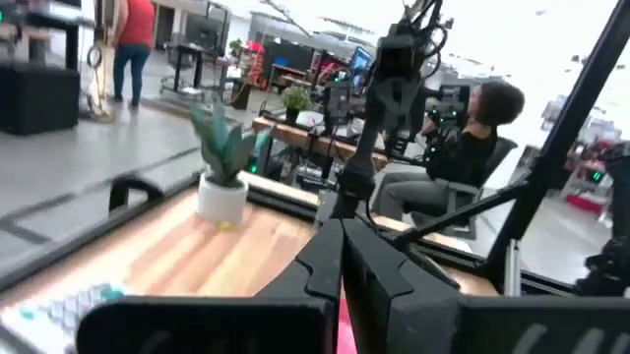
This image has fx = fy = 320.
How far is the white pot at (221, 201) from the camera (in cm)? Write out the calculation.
True size ≈ 9.8 cm
Edge pixels: (198, 195), (245, 203)
Size in the image = √((245 - 198)² + (203 - 195)²) = 48 px
Depth = focal length × true size / size in the image = 320 × 9.8 / 48 = 65.3 cm
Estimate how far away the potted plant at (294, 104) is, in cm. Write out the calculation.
True size ≈ 16.8 cm
Edge pixels: (285, 106), (310, 101)
Size in the image = √((310 - 285)² + (106 - 101)²) = 25 px
Depth = focal length × true size / size in the image = 320 × 16.8 / 25 = 215.0 cm
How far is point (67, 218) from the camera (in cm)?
193.0
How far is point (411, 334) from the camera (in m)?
0.051
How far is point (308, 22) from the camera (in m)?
4.759
